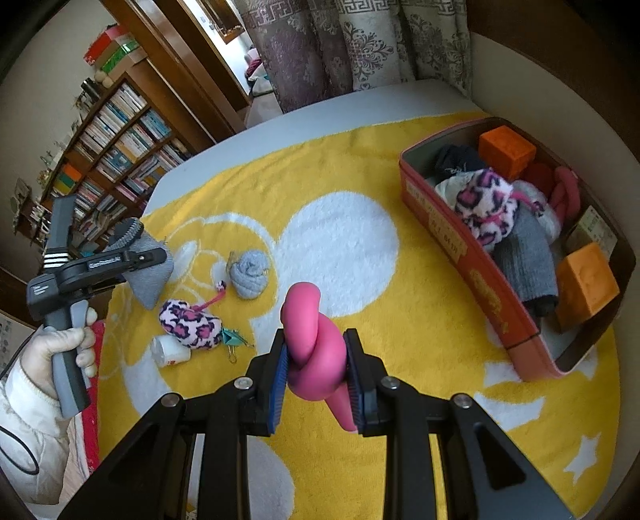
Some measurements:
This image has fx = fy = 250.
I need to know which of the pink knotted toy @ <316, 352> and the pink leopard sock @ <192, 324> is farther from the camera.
the pink leopard sock
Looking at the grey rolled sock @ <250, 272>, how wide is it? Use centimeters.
approx. 4.3 centimeters
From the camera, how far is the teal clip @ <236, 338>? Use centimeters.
approx. 23.9 centimeters
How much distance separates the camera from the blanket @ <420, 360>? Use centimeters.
approx. 18.1 centimeters
